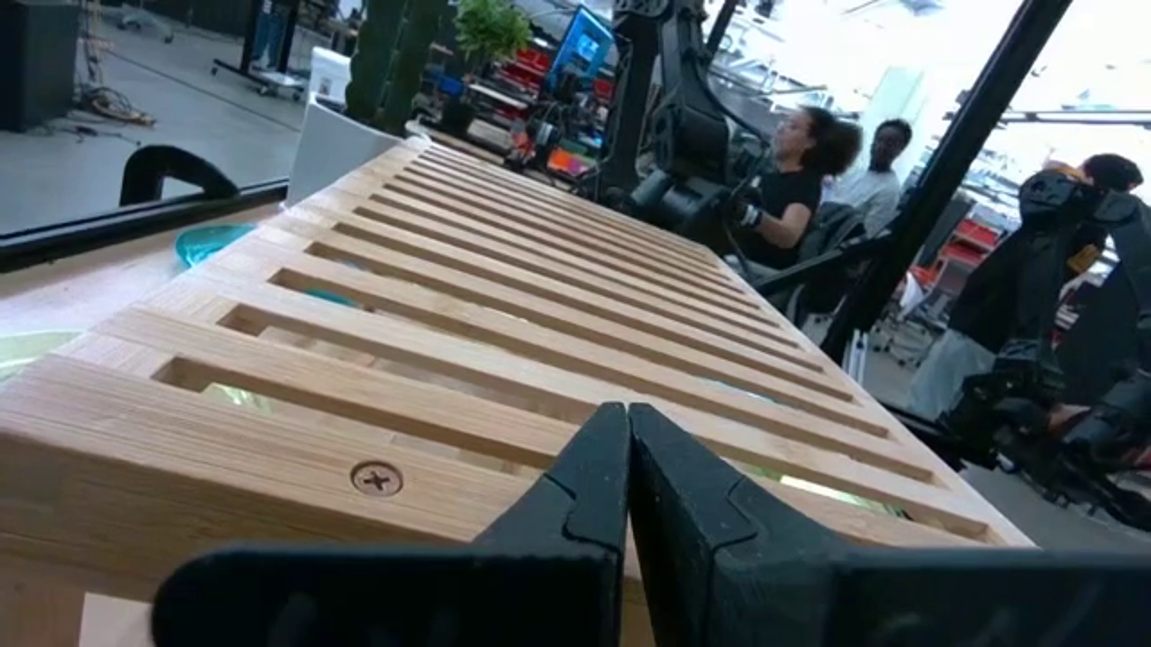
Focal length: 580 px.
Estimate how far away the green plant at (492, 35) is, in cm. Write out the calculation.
Actual size ~ 22.5 cm
Opposite edges: (457, 35), (529, 35)
Size in pixels = 529 - 457 = 72 px
Distance = focal length * actual size / size in pixels = 580 * 22.5 / 72 = 181.2 cm
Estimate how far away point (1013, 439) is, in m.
0.824
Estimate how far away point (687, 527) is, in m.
0.067
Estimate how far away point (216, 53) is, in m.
5.202
